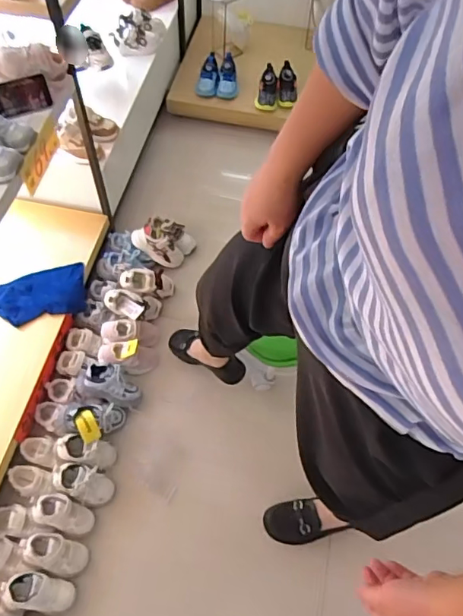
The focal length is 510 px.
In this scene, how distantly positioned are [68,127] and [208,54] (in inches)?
30.61

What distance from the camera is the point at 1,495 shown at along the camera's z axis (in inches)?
47.06

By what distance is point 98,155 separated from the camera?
145.4 centimetres

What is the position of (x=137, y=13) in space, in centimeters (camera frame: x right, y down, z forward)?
(-32.0, -100.0, 168.9)

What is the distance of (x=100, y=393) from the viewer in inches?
51.40

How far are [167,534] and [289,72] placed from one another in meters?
1.535

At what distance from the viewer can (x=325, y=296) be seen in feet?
1.423

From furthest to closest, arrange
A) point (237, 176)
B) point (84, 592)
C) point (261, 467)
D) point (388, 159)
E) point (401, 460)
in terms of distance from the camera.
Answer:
1. point (237, 176)
2. point (261, 467)
3. point (84, 592)
4. point (401, 460)
5. point (388, 159)

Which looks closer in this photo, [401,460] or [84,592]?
[401,460]

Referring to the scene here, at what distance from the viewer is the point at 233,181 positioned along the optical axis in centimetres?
204.3

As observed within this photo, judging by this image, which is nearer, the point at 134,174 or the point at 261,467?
the point at 261,467

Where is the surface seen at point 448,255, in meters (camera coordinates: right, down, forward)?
(0.098, -0.024, 0.234)

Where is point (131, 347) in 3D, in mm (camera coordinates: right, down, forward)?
(-261, 102, 1335)

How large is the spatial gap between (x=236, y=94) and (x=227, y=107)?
5.5cm

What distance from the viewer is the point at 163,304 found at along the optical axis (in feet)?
4.918

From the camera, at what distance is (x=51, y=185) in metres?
1.483

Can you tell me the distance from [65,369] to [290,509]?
0.668m

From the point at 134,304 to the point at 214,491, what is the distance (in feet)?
1.724

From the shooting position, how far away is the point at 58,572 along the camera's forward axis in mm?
1122

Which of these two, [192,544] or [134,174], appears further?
[134,174]

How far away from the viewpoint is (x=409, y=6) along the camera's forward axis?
1.125 feet

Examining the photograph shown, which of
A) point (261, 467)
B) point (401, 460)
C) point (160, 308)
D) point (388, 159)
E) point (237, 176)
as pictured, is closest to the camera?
point (388, 159)

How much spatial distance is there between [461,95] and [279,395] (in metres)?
1.180
